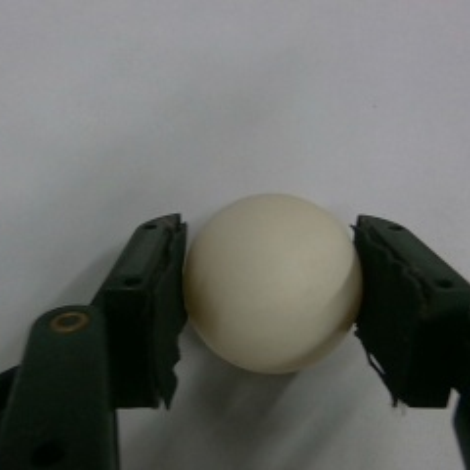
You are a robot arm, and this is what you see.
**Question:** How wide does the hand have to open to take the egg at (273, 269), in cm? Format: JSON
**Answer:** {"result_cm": 3.5}

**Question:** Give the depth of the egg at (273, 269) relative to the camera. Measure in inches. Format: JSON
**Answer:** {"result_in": 2.9}

